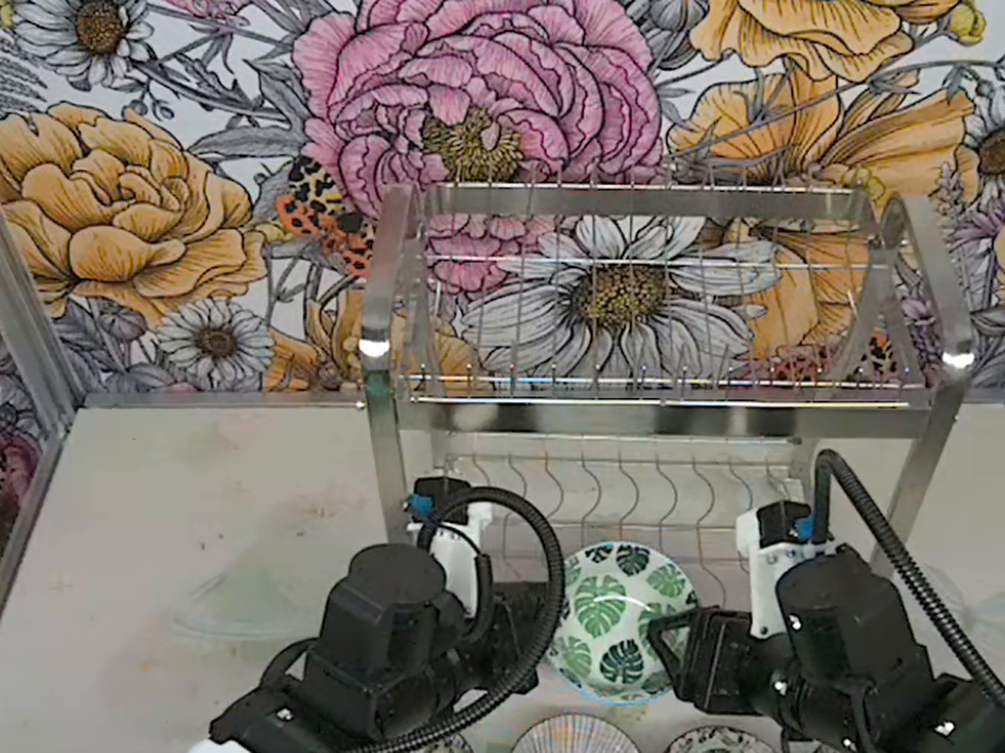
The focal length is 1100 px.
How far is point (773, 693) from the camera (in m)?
0.70
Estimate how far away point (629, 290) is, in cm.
115.7
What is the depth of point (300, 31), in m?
0.94
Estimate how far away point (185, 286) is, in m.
1.15
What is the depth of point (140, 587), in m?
1.06
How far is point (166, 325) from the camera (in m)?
1.18
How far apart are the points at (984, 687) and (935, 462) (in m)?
0.26
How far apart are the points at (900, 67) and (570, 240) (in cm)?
34.3
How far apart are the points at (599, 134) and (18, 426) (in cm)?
68.5
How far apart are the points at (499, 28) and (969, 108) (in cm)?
43.8
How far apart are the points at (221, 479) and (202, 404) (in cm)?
14.0
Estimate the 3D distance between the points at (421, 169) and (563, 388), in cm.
32.1
